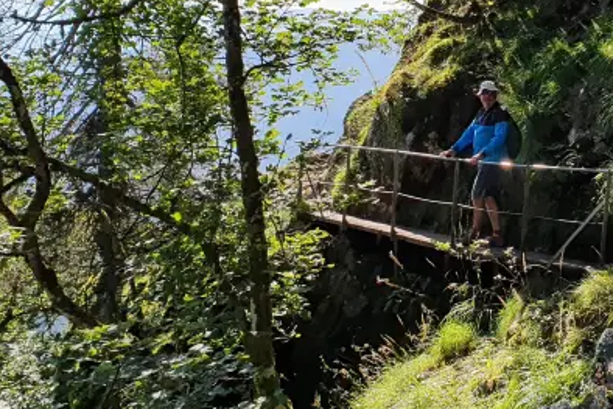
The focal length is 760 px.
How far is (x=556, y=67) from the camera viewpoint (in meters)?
9.77

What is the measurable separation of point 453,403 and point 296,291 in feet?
5.78

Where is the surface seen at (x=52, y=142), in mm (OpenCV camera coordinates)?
(-2128, -564, 6961)

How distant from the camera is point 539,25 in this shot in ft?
36.1

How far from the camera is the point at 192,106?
6.28 metres

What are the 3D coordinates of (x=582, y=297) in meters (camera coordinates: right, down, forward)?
(2.38, 0.81, 6.43)

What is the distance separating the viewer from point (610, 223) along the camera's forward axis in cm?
784

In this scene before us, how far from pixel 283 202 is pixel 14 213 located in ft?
7.77

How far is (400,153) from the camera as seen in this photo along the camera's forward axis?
972cm

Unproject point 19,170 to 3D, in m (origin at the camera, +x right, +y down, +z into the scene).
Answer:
(-2.39, -0.33, 7.02)

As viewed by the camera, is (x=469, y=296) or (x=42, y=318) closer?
(x=42, y=318)

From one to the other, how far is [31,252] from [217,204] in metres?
1.70

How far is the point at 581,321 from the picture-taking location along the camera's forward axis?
6.36 metres

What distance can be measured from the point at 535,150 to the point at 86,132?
5.37 metres

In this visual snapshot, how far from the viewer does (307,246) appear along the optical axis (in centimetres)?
744

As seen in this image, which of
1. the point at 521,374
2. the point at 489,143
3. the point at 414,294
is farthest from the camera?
the point at 414,294

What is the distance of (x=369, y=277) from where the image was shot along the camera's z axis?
1122 cm

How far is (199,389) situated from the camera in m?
5.60

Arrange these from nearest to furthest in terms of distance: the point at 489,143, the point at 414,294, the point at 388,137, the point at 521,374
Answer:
1. the point at 521,374
2. the point at 489,143
3. the point at 414,294
4. the point at 388,137

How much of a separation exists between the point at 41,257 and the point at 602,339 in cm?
478

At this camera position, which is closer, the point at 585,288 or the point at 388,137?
the point at 585,288

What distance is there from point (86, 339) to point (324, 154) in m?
8.90
